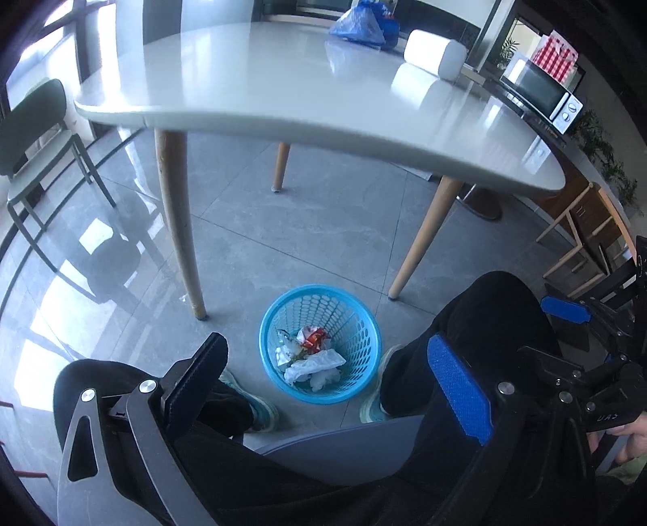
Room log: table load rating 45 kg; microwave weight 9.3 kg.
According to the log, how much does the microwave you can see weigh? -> 9.3 kg
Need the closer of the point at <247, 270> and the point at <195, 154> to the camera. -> the point at <247, 270>
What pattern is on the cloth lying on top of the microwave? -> It has a red and white checked pattern.
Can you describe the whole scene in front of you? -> I see a glossy, light-topped table with wooden legs standing on a grey tiled floor, with a blue plastic bag and a white roll on top of it. Below it, a blue basket holding some rubbish sits between the feet of a seated person in dark trousers, and black gripper parts with blue pads reach in from the lower edge. There are chairs on both sides, and a microwave with a red and white checked cloth on top is at the upper right.
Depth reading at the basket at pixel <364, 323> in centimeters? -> about 58.4 cm
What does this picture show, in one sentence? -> It shows a seated person's legs around a blue basket of rubbish on a tiled floor by a light-topped table, with grippers in the foreground.
